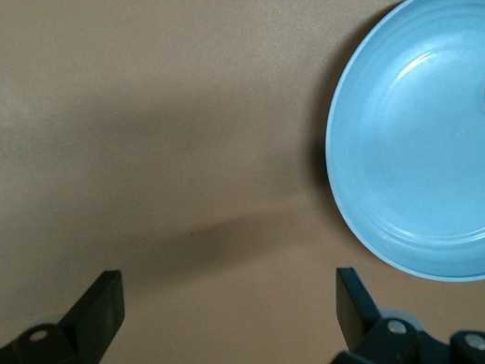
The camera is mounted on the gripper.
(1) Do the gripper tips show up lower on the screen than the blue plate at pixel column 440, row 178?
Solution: yes
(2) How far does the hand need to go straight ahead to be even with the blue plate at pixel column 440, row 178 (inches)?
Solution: approx. 3.6 in
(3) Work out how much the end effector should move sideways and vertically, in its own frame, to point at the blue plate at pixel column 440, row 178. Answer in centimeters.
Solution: 14.2 cm right; 2.4 cm up
